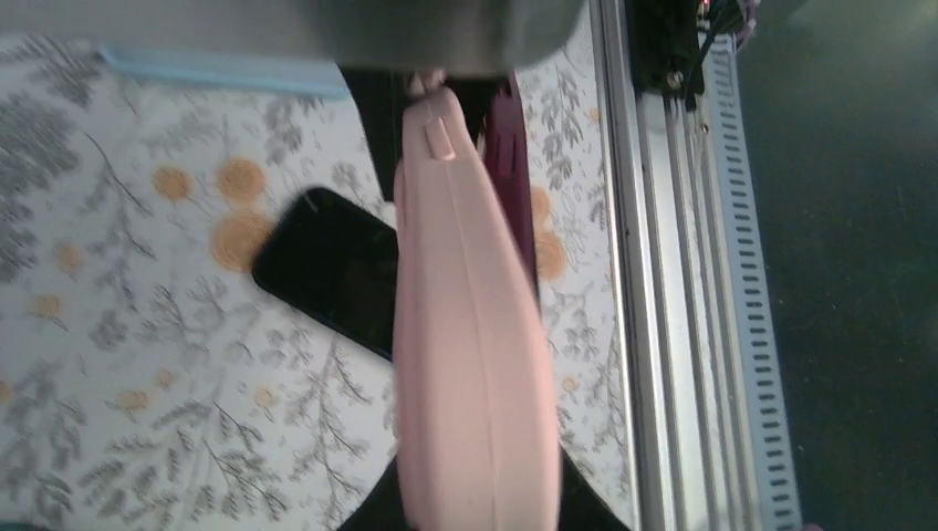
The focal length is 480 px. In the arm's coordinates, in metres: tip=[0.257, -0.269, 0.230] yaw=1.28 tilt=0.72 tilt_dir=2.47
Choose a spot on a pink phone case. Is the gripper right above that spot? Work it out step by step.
Pink phone case: pixel (473, 371)
Going straight down, the gripper lands at: (372, 393)
Error right in the picture ≈ -0.012 m (measured parallel to the ground, though from here the point appears right of the landing spot)
Error up in the picture ≈ 0.013 m
Picture right, in the arm's axes = (cos(yaw), sin(yaw)) = (cos(1.28), sin(1.28)) = (0.287, 0.958)
Picture up, in the arm's axes = (-sin(yaw), cos(yaw)) = (-0.958, 0.287)
Move = error right × picture right + error up × picture up = -0.012 × (0.287, 0.958) + 0.013 × (-0.958, 0.287) = (-0.016, -0.008) m
New position = tip + move = (0.257, -0.269) + (-0.016, -0.008) = (0.241, -0.277) m
Distance to move = √((-0.016)² + (-0.008)²) = 0.018 m
Lined up (within 0.02 m)? 0.018 < 0.02, so yes
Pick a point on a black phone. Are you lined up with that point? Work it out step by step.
Black phone: pixel (323, 268)
Going straight down, the gripper lands at: (372, 393)
Error right in the picture ≈ -0.034 m
Error up in the picture ≈ 0.078 m
Picture right, in the arm's axes = (cos(yaw), sin(yaw)) = (cos(1.28), sin(1.28)) = (0.287, 0.958)
Picture up, in the arm's axes = (-sin(yaw), cos(yaw)) = (-0.958, 0.287)
Move = error right × picture right + error up × picture up = -0.034 × (0.287, 0.958) + 0.078 × (-0.958, 0.287) = (-0.084, -0.010) m
New position = tip + move = (0.257, -0.269) + (-0.084, -0.010) = (0.173, -0.279) m
Distance to move = √((-0.084)² + (-0.010)²) = 0.085 m
Lined up (within 0.02 m)? 0.085 ≥ 0.02, so no
